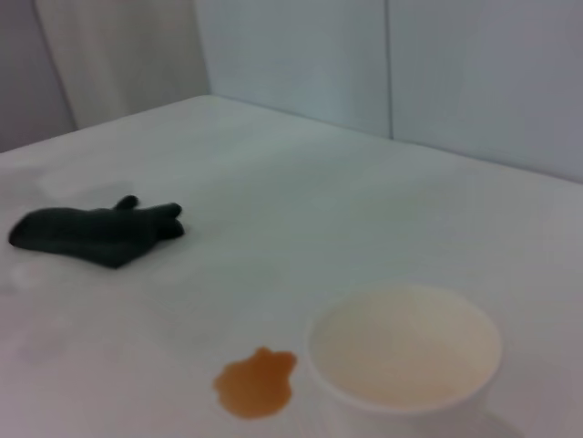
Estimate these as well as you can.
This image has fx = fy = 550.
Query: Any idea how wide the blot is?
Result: approx. 0.049 m
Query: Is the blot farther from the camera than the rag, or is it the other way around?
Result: the rag
